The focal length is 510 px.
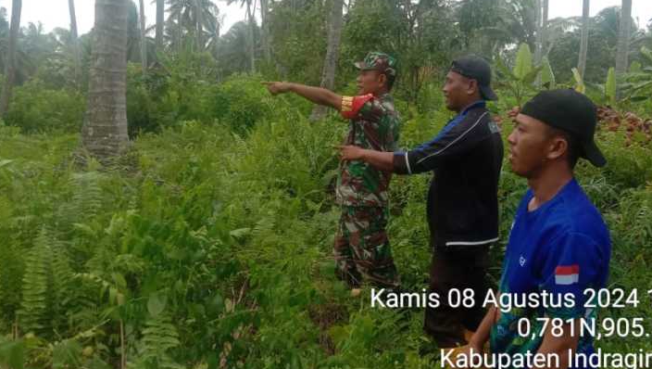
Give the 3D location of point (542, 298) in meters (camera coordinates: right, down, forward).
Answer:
(0.65, 0.34, 1.59)

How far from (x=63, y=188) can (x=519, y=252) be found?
342 cm

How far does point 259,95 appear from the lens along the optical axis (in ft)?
30.8

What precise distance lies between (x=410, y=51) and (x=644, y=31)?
2913 centimetres

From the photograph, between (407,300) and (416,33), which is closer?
(407,300)

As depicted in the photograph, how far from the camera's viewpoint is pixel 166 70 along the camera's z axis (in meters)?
10.6

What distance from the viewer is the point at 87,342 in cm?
249

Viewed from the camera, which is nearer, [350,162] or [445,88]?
[445,88]

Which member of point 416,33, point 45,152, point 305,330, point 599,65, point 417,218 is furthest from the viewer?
point 599,65

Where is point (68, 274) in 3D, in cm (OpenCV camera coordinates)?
(-137, 48, 267)

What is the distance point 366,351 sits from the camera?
2577 mm

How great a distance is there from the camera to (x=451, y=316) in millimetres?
2974

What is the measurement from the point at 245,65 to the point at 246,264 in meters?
38.4

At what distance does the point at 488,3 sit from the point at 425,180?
6.48 m

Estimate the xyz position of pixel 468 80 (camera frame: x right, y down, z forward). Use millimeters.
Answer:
(763, -562, 2786)

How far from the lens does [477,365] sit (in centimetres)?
207

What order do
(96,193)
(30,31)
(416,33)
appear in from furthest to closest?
(30,31) → (416,33) → (96,193)

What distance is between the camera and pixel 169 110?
31.5ft

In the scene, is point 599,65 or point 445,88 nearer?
point 445,88

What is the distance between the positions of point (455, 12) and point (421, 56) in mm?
1966

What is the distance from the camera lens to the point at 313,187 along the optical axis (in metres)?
5.63

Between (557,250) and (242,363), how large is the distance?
1.48 meters

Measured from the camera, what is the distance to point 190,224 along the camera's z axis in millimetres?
2350
